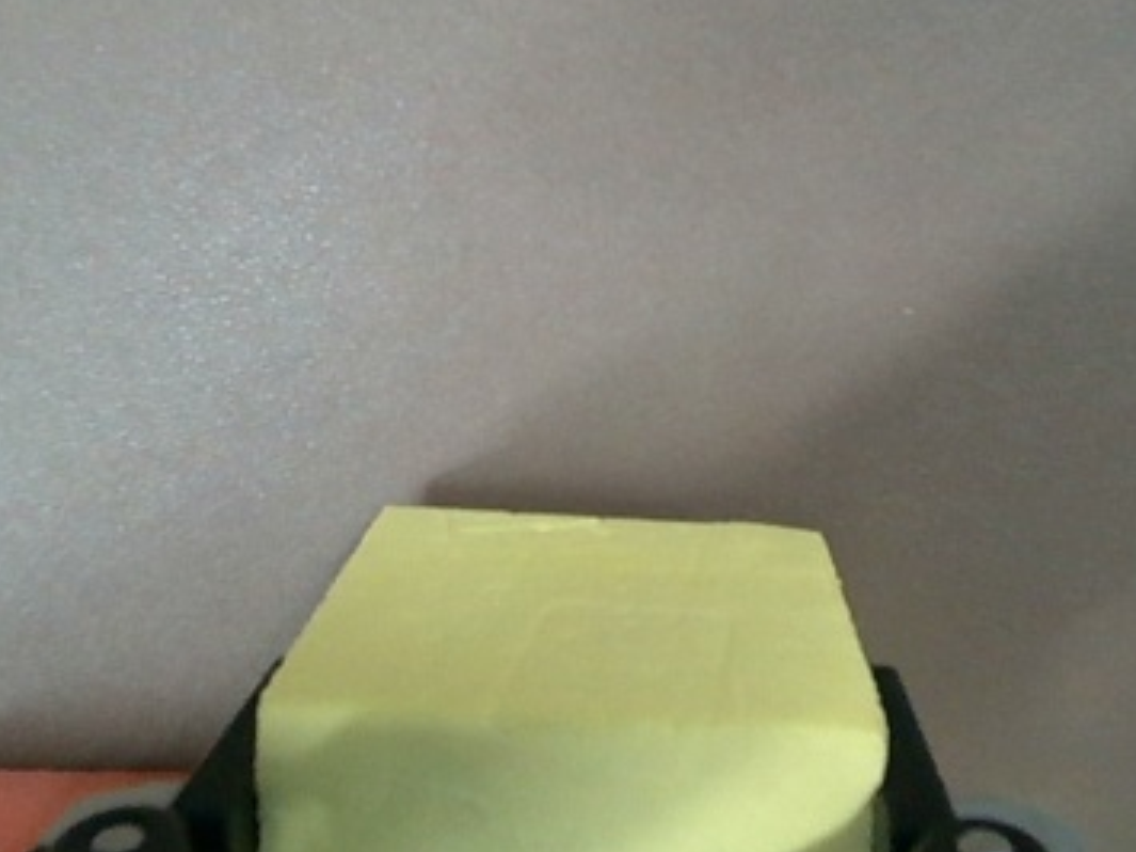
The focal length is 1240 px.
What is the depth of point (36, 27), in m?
0.18
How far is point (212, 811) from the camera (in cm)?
12.3
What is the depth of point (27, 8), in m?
0.18
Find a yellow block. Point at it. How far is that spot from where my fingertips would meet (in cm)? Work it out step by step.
Where the fingertips would meet: at (585, 758), depth ≈ 16.4 cm
Yellow block: at (571, 757), depth ≈ 12.4 cm
Forward = object depth - fingertip depth = 12.4 - 16.4 = -4.0 cm
Right of the fingertips ≈ 0.1 cm
Down from the fingertips ≈ -1.5 cm
Distance = √(forward² + right² + down²) = √((-4.0)² + 0.1² + (-1.5)²) = 4.3 cm
